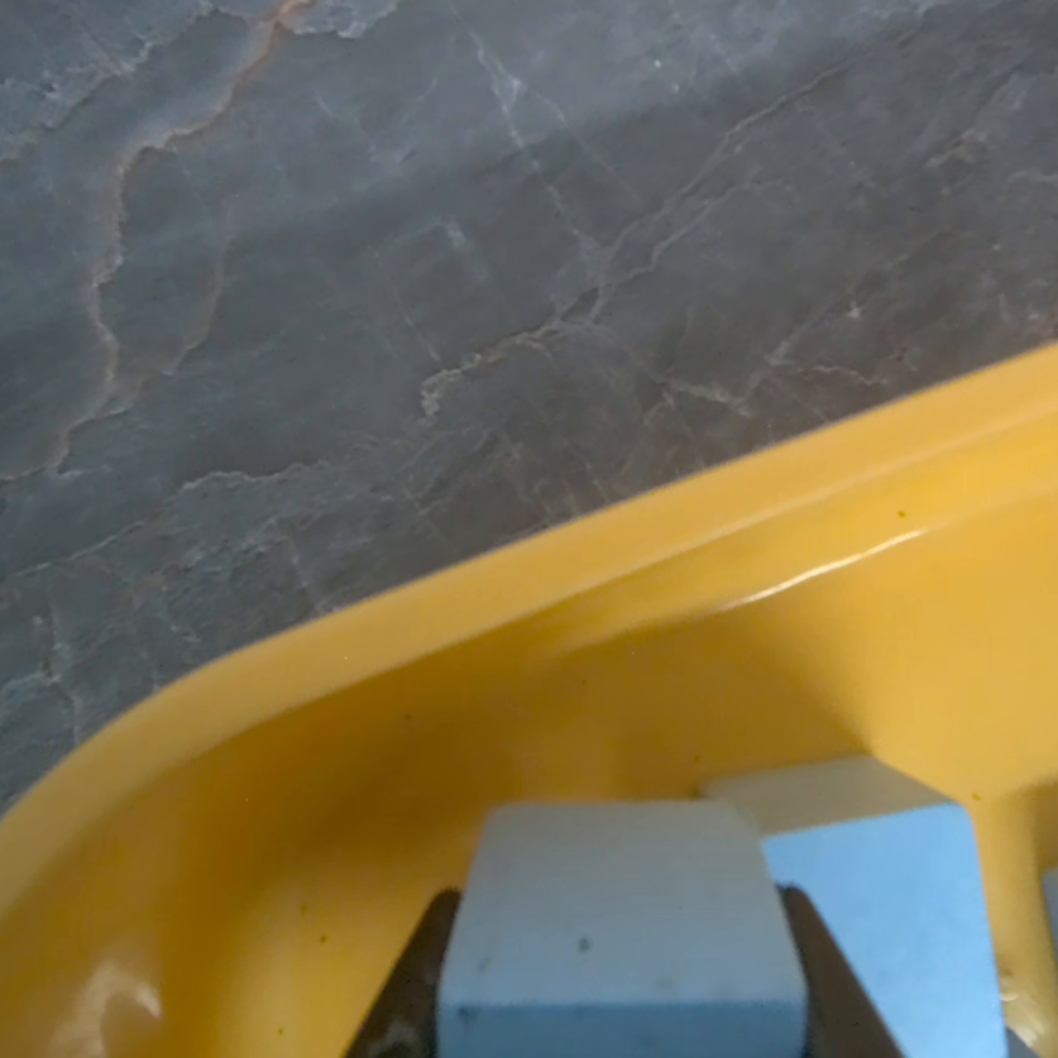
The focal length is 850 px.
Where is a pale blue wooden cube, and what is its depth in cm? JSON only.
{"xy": [617, 976], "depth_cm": 7.1}
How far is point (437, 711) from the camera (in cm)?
12.8
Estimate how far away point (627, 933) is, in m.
0.076
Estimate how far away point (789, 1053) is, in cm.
7.0
